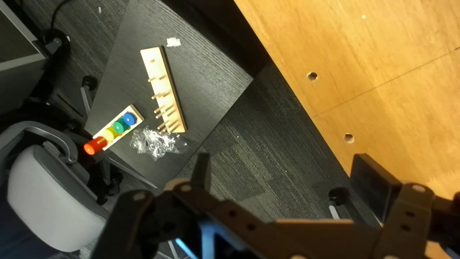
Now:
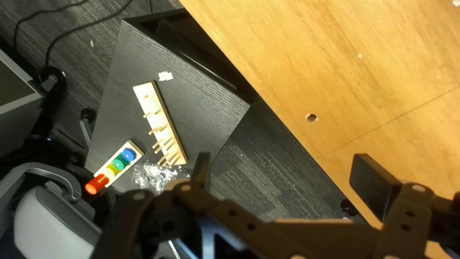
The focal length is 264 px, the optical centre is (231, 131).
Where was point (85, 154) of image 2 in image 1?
[83, 121]
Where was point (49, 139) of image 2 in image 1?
[48, 103]
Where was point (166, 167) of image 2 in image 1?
[166, 133]
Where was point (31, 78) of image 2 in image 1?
[35, 38]
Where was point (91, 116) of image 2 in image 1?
[92, 83]
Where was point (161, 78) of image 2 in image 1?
[169, 44]
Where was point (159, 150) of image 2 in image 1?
[160, 116]
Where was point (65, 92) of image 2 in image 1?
[68, 58]
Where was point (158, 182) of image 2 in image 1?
[156, 148]
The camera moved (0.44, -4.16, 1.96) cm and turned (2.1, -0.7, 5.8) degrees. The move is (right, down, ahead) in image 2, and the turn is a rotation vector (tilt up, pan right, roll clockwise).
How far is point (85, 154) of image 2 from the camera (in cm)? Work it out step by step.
Match in image 1: (83, 121)
Lens distortion: small
Corrected for the turn = (83, 121) rotated by (-2.1, 0.7, -5.8) degrees = (87, 145)
Parallax in y = 145 - 154 = -9 px, too small to triangulate
Estimated depth ≈ 152.5 cm
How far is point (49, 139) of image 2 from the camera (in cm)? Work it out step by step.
Match in image 1: (48, 103)
Lens distortion: small
Corrected for the turn = (48, 103) rotated by (-2.1, 0.7, -5.8) degrees = (52, 131)
Parallax in y = 131 - 139 = -8 px, too small to triangulate
Estimated depth ≈ 152.3 cm
